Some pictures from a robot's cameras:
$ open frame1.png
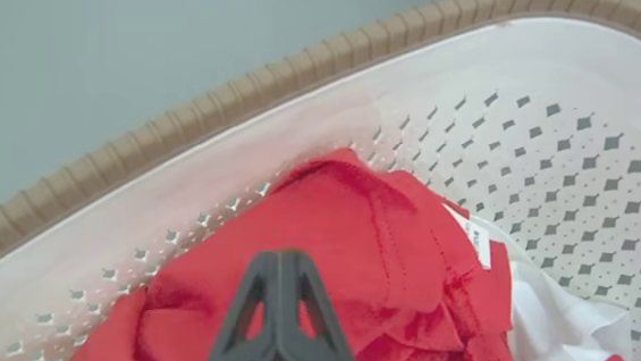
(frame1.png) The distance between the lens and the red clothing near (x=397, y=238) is 7.9 inches.
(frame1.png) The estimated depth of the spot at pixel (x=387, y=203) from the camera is 8.0 inches.
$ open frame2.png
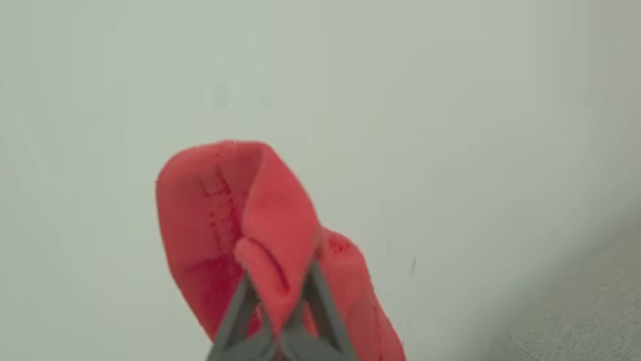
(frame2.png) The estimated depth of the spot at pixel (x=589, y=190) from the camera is 31.3 inches.
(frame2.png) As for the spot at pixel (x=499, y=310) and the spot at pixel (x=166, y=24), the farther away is the spot at pixel (x=499, y=310).
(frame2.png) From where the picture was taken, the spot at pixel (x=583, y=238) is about 32.4 inches away.
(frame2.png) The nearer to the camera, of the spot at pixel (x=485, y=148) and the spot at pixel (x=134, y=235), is the spot at pixel (x=134, y=235).
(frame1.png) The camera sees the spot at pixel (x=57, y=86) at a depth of 12.8 inches.
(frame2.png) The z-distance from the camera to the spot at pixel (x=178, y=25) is 18.2 inches.
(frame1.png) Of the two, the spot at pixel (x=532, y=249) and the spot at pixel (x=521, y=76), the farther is the spot at pixel (x=532, y=249).
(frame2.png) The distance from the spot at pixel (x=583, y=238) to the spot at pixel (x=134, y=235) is 25.7 inches.
